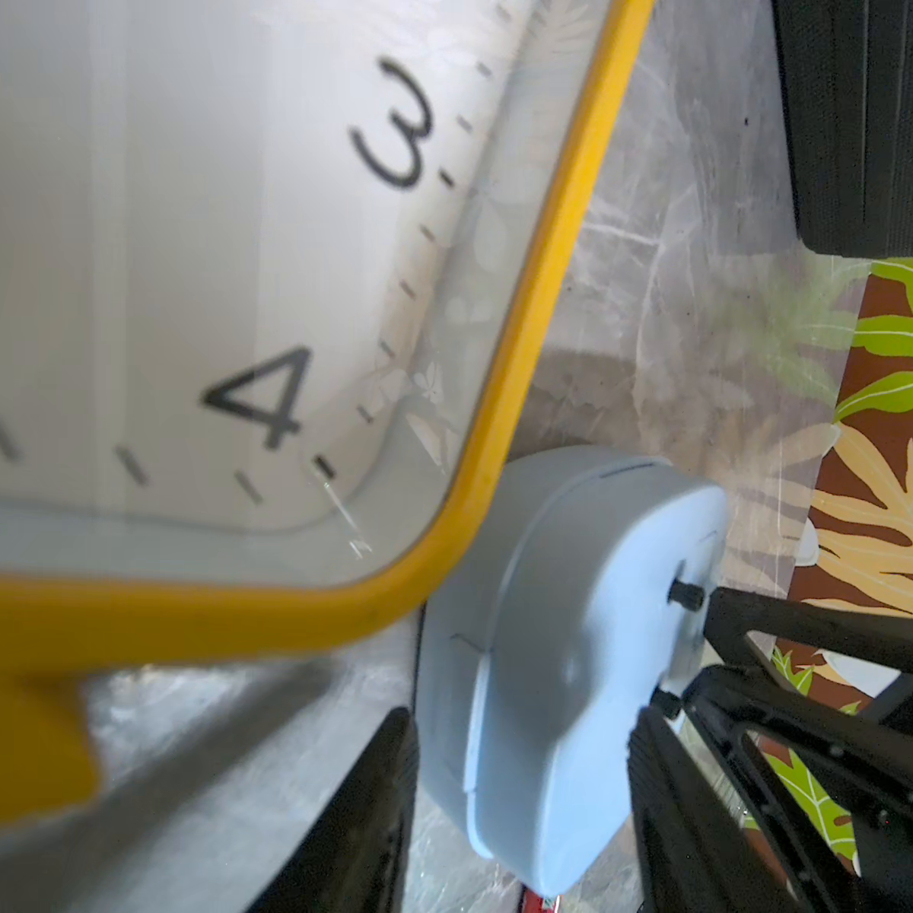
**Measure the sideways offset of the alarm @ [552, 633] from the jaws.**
right: 0.6 centimetres

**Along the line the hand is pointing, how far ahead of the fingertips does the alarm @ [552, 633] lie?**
around 0.9 centimetres

